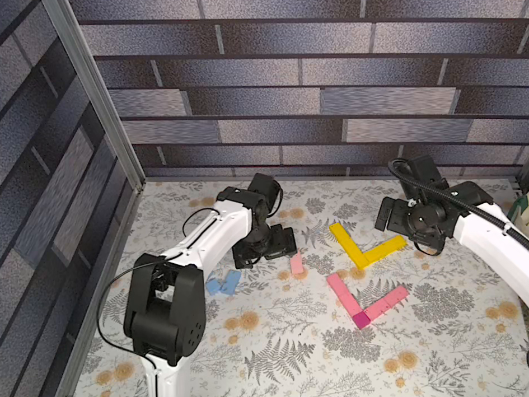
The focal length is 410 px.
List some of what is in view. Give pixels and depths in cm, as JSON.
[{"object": "yellow block upright", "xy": [359, 258], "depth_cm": 105.3}, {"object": "pink block one", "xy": [401, 291], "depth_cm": 98.8}, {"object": "magenta small cube", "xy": [361, 319], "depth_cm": 94.3}, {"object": "pink block three", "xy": [351, 304], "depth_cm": 96.8}, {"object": "pink block five", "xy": [334, 280], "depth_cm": 101.5}, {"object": "pink block two", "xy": [374, 310], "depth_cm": 95.2}]
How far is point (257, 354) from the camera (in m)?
0.896
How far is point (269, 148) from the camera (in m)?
1.186
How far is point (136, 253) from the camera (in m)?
1.070
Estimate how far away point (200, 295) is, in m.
0.541
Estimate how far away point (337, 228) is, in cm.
111.4
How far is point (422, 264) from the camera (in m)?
1.051
